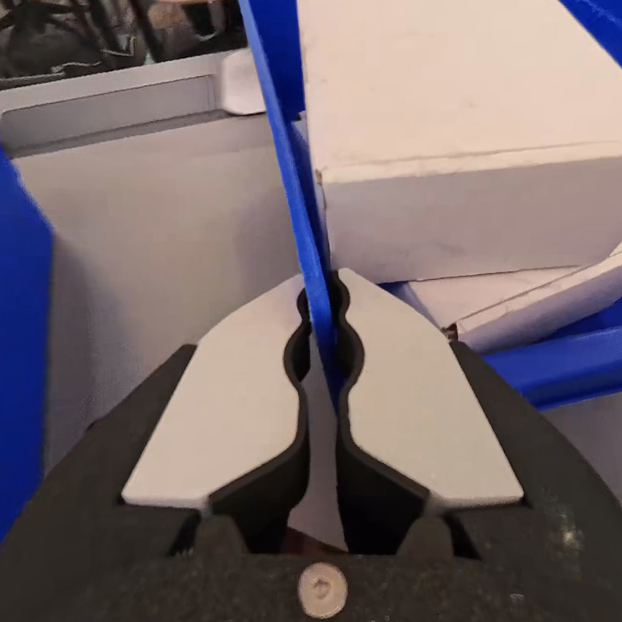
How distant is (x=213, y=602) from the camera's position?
49 mm

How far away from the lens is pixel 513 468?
6.6 centimetres

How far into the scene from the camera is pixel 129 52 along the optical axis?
2290mm

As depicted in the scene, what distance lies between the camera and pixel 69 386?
26.2 cm

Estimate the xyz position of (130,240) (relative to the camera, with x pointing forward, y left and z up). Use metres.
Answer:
(0.339, 0.146, 0.058)

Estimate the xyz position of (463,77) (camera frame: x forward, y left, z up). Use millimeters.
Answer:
(135, -52, 80)

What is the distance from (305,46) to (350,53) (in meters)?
0.019

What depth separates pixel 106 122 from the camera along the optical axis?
46.2cm

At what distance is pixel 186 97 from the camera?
480mm

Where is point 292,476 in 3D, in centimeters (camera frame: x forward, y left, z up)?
(7.1, 0.3, -2.8)

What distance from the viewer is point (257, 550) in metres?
0.193

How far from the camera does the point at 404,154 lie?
0.116 metres

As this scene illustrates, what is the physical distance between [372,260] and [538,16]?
11.8 centimetres

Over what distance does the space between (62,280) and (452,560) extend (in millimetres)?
342

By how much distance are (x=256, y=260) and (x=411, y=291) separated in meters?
0.176

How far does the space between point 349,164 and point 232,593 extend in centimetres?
10.3

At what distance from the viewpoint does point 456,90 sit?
131 mm
